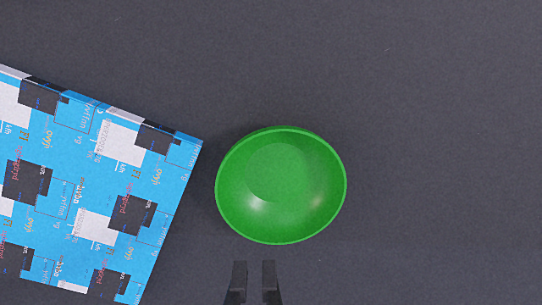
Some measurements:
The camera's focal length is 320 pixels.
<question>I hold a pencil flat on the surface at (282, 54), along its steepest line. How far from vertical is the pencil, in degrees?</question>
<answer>90</answer>
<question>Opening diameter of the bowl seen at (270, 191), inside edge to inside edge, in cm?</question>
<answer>8.6</answer>
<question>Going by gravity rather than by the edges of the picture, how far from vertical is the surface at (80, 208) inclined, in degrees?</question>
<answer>90</answer>
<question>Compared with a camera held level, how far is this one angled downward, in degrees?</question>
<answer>66</answer>
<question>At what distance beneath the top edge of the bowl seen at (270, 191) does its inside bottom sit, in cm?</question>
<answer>2.6</answer>
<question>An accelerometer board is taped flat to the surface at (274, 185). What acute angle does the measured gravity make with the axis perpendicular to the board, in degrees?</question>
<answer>0</answer>
